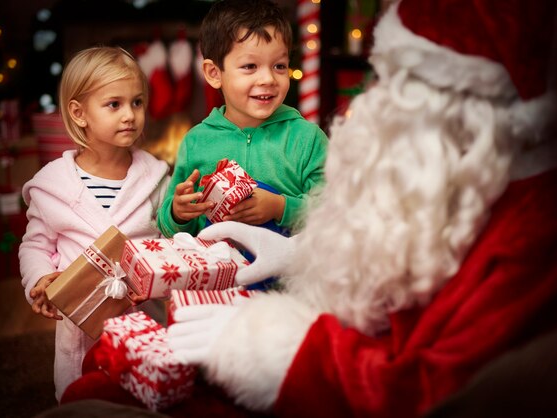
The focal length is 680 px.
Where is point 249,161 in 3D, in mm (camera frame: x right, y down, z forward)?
(-61, -99, 1411)

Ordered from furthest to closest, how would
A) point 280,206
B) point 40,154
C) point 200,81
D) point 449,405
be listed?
point 200,81, point 40,154, point 280,206, point 449,405

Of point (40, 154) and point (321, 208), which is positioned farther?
point (40, 154)

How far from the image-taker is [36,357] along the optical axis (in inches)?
85.6

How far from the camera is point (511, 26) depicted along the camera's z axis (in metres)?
0.83

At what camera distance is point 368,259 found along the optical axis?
0.90 meters

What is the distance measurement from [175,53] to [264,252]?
2672 millimetres

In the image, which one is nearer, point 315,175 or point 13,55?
point 315,175

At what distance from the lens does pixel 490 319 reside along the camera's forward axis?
0.82 meters

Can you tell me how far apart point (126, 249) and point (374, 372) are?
54 cm

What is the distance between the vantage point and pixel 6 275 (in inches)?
117

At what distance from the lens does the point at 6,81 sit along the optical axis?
11.1 ft

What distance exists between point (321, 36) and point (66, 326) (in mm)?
2572

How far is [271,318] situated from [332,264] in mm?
117

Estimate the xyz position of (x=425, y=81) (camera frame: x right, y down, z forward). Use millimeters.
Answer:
(191, -165, 876)

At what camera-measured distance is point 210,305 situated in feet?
3.35

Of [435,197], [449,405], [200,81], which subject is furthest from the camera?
[200,81]

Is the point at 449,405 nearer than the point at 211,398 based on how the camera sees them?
Yes

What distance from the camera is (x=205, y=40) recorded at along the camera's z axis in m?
1.42

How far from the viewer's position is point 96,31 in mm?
3594

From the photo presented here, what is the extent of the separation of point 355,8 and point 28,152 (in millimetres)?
1817

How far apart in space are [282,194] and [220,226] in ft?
0.66

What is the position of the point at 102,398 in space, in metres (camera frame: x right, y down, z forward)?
(-0.28, 0.30, 1.06)
